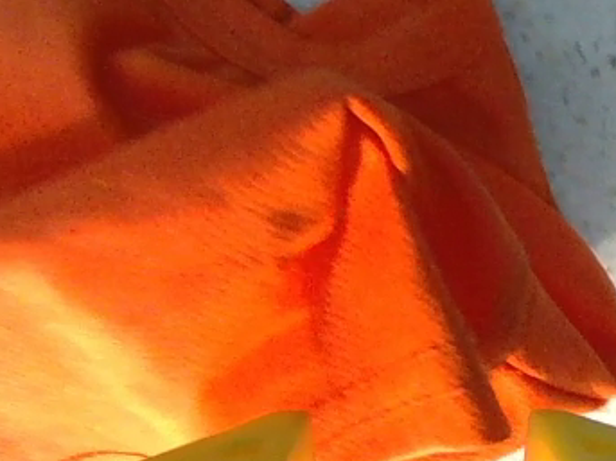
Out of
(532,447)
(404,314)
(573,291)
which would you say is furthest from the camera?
(573,291)

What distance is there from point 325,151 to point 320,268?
0.81 inches

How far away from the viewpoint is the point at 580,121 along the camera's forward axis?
0.503 ft

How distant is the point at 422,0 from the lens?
0.477 feet

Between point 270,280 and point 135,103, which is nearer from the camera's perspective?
point 270,280

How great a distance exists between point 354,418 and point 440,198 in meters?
0.039

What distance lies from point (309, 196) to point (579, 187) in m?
0.075

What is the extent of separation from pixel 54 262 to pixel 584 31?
0.391 feet

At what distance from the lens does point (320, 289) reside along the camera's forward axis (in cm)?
12.1

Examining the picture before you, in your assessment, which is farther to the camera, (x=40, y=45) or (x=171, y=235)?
(x=40, y=45)

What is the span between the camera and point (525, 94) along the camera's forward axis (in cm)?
14.5

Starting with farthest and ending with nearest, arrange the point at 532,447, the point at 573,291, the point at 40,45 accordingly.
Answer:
the point at 40,45
the point at 573,291
the point at 532,447

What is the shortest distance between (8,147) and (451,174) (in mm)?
99

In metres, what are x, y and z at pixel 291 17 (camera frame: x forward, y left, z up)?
(0.171, 0.004, 0.052)

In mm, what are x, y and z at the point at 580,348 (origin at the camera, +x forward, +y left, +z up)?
(122, -49, -21)

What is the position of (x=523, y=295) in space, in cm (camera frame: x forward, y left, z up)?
(11.5, -3.6, -1.1)

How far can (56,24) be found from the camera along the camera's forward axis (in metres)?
0.153

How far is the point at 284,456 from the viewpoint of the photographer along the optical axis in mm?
79

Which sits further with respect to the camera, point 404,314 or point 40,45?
point 40,45

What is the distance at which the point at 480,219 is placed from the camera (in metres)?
0.116

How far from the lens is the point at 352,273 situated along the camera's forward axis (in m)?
0.116

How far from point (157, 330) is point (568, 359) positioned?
7.3cm

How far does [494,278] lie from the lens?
0.115m
